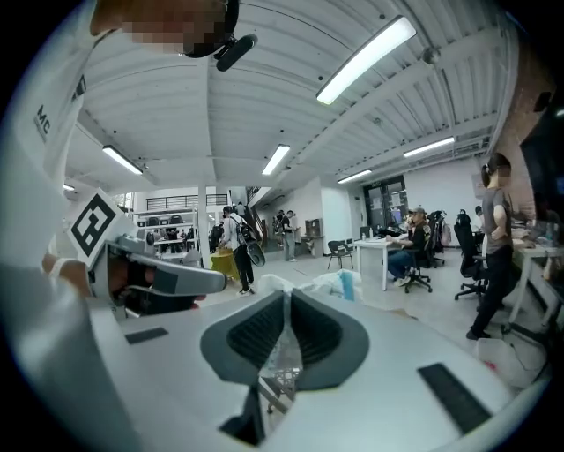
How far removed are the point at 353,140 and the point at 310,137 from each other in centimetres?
102.2

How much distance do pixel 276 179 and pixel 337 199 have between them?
2334mm

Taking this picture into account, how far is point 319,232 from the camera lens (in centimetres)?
457.5

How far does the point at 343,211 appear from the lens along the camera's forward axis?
15.718 feet

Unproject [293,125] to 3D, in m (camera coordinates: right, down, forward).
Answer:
(0.146, -1.764, 2.030)

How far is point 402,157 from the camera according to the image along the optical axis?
9.505ft

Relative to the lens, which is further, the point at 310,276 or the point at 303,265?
the point at 303,265

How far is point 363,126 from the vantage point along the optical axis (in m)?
1.983

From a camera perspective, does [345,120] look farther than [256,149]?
No

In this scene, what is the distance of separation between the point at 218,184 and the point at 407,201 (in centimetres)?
649.2

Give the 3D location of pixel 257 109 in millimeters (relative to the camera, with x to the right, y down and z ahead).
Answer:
(-413, -1727, 1579)

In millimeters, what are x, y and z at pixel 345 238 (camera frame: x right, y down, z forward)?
(2225, 495, 4732)

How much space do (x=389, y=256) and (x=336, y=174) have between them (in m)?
3.680

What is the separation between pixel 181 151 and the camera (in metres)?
2.064

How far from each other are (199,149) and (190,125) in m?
0.676

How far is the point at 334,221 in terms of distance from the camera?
15.058ft

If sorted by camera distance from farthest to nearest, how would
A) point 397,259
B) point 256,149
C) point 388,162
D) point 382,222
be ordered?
point 382,222, point 388,162, point 256,149, point 397,259

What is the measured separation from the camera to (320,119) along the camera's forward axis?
1.887 meters

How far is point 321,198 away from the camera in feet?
14.545

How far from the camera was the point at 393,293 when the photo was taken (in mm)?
1553

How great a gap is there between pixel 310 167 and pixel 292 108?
2.165 m

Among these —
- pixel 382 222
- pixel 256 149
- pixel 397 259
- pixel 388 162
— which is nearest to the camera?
pixel 397 259

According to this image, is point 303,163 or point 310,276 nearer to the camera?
point 310,276
